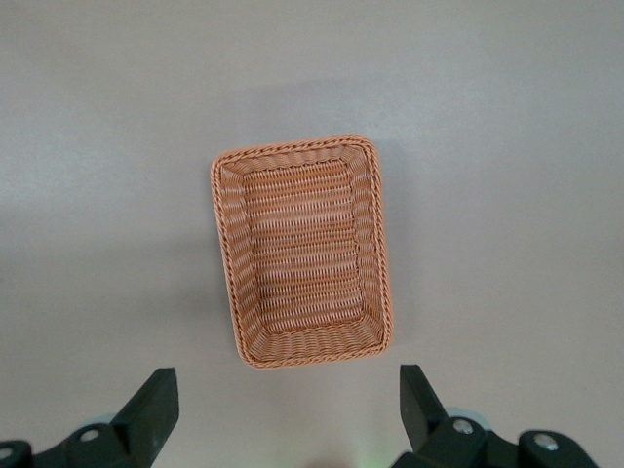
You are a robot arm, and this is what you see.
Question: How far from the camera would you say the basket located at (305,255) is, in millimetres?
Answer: 617 millimetres.

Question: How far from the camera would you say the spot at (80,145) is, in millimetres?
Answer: 589 millimetres.

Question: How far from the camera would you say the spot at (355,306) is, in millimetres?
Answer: 633 millimetres.

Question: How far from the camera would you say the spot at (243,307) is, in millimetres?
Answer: 586 millimetres.

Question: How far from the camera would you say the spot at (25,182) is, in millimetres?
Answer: 596 millimetres.

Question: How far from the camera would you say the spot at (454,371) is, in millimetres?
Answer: 647 millimetres.

